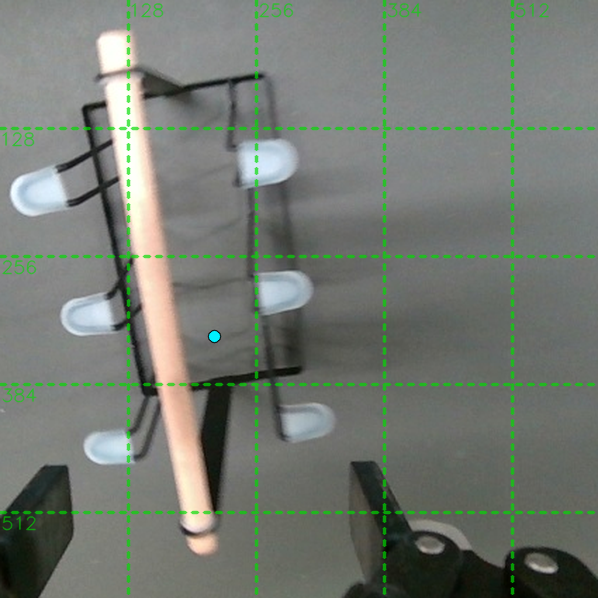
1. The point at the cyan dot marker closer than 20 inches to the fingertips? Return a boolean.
true
